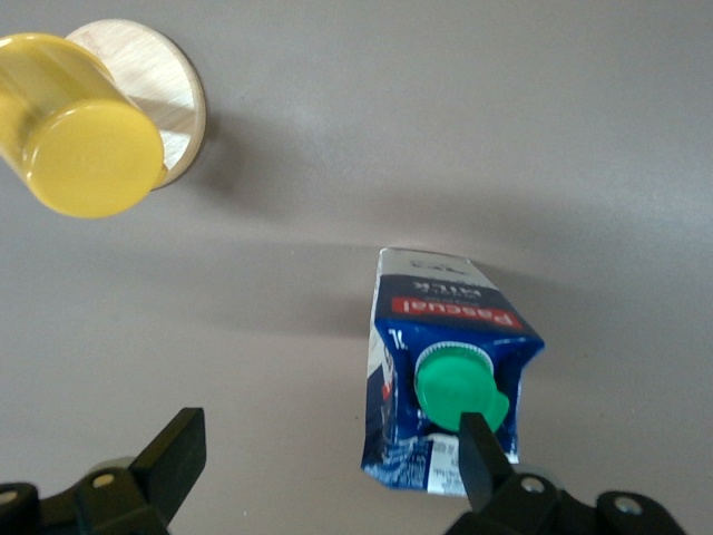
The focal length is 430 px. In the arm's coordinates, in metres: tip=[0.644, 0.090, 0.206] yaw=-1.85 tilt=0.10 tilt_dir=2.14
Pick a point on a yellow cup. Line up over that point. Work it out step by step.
Yellow cup: pixel (80, 145)
Spot straight below the gripper: (364, 304)
Error right in the picture ~ -0.125 m
Error up in the picture ~ 0.116 m
Picture right, in the arm's axes = (cos(yaw), sin(yaw)) = (cos(-1.85), sin(-1.85)) = (-0.276, -0.961)
Picture up, in the arm's axes = (-sin(yaw), cos(yaw)) = (0.961, -0.276)
Move = error right * picture right + error up * picture up = -0.125 * (-0.276, -0.961) + 0.116 * (0.961, -0.276) = (0.146, 0.088) m
Goal = tip + move = (0.644, 0.090) + (0.146, 0.088) = (0.790, 0.178) m
Distance to move = sqrt(0.146**2 + 0.088**2) = 0.170 m
Already lined up (within 0.02 m)? 0.170 >= 0.02, so no
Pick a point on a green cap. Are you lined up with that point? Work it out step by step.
Green cap: pixel (453, 372)
Spot straight below the gripper: (364, 304)
Error right in the picture ~ 0.047 m
Error up in the picture ~ 0.022 m (as if seen from straight overhead; perspective puts the point's pixel below the landing spot)
Picture right, in the arm's axes = (cos(yaw), sin(yaw)) = (cos(-1.85), sin(-1.85)) = (-0.276, -0.961)
Picture up, in the arm's axes = (-sin(yaw), cos(yaw)) = (0.961, -0.276)
Move = error right * picture right + error up * picture up = 0.047 * (-0.276, -0.961) + 0.022 * (0.961, -0.276) = (0.008, -0.051) m
Goal = tip + move = (0.644, 0.090) + (0.008, -0.051) = (0.652, 0.039) m
Distance to move = sqrt(0.008**2 + (-0.051)**2) = 0.052 m
Lined up (within 0.02 m)? 0.052 >= 0.02, so no
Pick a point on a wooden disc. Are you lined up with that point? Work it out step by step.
Wooden disc: pixel (152, 71)
Spot straight below the gripper: (364, 304)
Error right in the picture ~ -0.164 m
Error up in the picture ~ 0.192 m
Picture right, in the arm's axes = (cos(yaw), sin(yaw)) = (cos(-1.85), sin(-1.85)) = (-0.276, -0.961)
Picture up, in the arm's axes = (-sin(yaw), cos(yaw)) = (0.961, -0.276)
Move = error right * picture right + error up * picture up = -0.164 * (-0.276, -0.961) + 0.192 * (0.961, -0.276) = (0.230, 0.105) m
Goal = tip + move = (0.644, 0.090) + (0.230, 0.105) = (0.874, 0.195) m
Distance to move = sqrt(0.230**2 + 0.105**2) = 0.253 m
Lined up (within 0.02 m)? 0.253 >= 0.02, so no
